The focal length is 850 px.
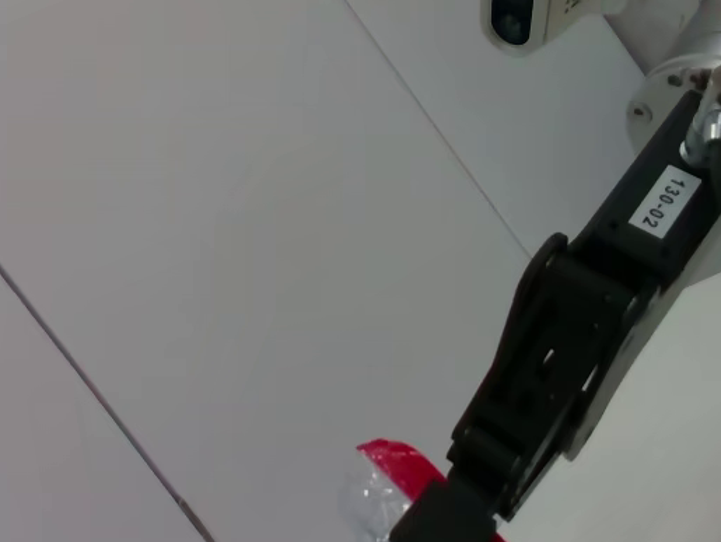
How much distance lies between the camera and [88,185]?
47.6 centimetres

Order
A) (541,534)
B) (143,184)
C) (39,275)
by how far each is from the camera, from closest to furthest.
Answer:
1. (39,275)
2. (143,184)
3. (541,534)

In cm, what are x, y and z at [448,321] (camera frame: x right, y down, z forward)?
(6.2, 3.6, 60.0)

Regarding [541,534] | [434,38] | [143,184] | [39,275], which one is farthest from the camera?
[434,38]

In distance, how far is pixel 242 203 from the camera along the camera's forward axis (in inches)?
20.81

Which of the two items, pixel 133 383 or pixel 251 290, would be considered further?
pixel 251 290

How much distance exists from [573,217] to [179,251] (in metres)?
0.380

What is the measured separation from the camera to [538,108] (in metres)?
0.765

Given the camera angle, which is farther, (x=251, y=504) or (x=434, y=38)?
(x=434, y=38)

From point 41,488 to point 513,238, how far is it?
1.352ft

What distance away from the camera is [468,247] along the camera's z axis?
0.646m

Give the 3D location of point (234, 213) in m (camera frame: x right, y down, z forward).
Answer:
(-0.077, -0.035, 0.522)

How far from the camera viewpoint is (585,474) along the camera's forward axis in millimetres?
600

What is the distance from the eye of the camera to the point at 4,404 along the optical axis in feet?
1.360

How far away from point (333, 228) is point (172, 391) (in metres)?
0.165

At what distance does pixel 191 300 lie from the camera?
484 millimetres

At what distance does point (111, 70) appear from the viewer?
20.04 inches

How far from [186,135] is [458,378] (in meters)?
0.241

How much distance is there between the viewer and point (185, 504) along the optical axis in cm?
44.1

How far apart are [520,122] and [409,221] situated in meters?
0.187

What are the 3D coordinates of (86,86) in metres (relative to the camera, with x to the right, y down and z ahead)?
(-0.158, -0.106, 0.496)

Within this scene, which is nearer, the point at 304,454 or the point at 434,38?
the point at 304,454

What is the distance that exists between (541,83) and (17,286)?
1.686ft
